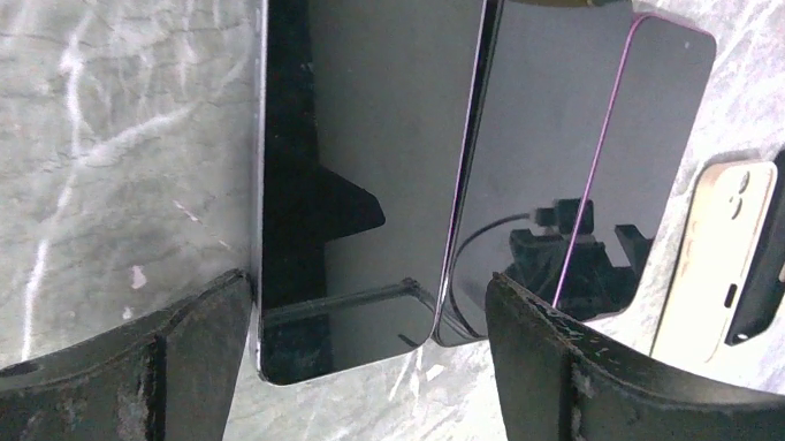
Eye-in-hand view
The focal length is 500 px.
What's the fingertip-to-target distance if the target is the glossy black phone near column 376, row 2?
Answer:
approximately 0.079 m
